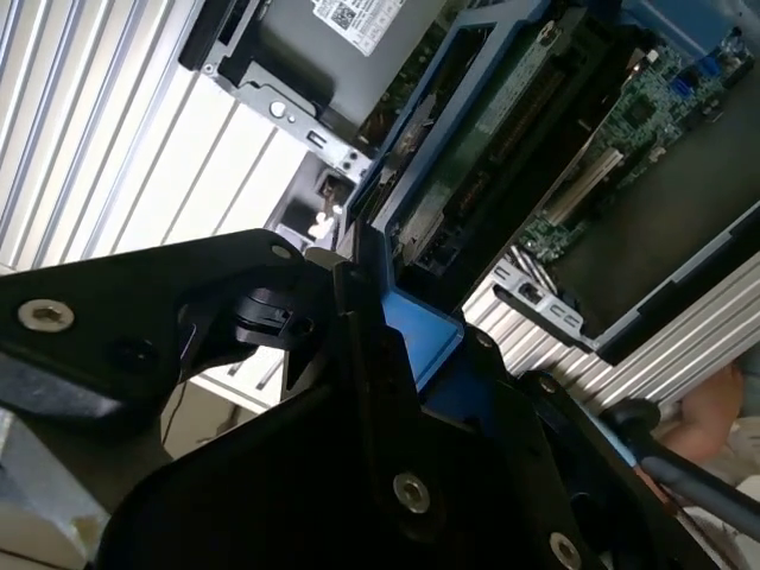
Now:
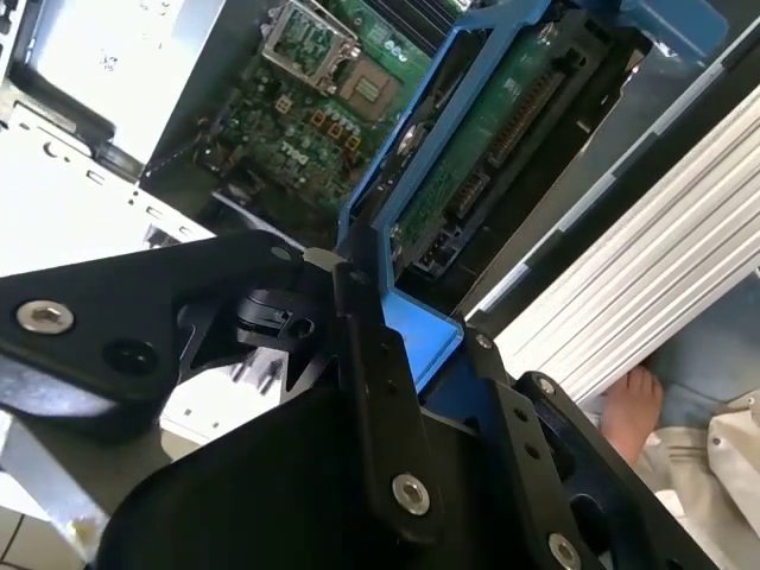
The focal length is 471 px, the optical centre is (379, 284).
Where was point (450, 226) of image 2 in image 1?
moved
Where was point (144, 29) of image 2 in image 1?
out of view
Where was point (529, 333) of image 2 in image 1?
hidden
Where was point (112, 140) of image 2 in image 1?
[331, 100]
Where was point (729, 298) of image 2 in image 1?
out of view
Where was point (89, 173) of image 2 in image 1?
[310, 135]
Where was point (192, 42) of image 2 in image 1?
out of view
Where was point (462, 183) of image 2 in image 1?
moved
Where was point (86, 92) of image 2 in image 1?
[314, 49]
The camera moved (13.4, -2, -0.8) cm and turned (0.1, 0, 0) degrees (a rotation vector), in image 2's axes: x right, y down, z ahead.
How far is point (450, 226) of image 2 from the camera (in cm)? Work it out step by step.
Same point in image 1: it moved, so can't triangulate
Depth ~ 14.1 cm
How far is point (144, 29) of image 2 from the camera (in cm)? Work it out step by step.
Same point in image 1: out of view, so can't triangulate
Depth ~ 25.5 cm
